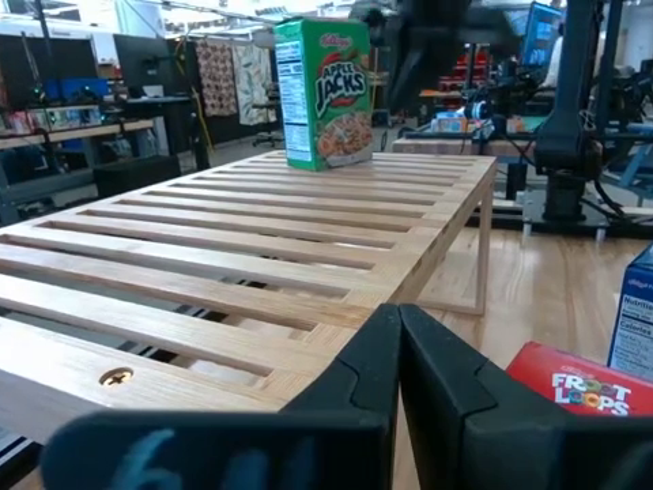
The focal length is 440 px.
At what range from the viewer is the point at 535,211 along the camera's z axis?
0.706m

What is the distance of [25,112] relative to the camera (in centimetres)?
274.4

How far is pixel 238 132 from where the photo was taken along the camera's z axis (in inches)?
195.33

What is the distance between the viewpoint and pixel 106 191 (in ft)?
9.702

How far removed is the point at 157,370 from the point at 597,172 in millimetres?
702

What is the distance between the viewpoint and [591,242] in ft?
2.069

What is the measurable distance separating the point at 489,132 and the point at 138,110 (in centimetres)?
260.6

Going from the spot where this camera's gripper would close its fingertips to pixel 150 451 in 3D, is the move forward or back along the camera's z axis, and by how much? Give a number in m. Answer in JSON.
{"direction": "back", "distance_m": 0.072}

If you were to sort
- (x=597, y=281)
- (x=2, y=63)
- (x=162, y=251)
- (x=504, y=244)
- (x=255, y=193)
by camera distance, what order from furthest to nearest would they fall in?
(x=2, y=63) → (x=504, y=244) → (x=597, y=281) → (x=255, y=193) → (x=162, y=251)

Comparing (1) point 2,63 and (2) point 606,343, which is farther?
(1) point 2,63

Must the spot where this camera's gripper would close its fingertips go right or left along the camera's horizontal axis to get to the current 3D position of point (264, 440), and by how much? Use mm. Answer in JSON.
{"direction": "left", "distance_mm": 24}

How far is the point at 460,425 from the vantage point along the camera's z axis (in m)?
0.058

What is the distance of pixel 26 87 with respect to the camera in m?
3.461

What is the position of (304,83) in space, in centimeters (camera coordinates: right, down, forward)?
(-1.8, -13.3, 36.6)

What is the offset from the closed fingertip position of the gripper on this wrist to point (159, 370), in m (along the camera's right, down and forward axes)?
(-0.064, 0.014, 0.015)

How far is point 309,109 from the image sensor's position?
373 mm

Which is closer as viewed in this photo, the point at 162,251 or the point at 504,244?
the point at 162,251

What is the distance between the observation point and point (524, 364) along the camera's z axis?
189mm

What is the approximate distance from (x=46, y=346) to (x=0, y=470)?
9.69 inches

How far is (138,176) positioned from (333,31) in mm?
2889

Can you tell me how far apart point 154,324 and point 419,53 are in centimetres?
36.5

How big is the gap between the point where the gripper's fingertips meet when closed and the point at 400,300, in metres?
0.064

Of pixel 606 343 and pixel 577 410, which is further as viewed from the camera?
pixel 606 343

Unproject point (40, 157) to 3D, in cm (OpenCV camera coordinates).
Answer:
(-197.0, -60.6, 319.6)

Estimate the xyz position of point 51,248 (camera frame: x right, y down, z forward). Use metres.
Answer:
(-0.143, 0.002, 0.240)

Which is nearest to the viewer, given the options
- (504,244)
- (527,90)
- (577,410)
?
(577,410)

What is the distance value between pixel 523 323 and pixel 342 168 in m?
0.246
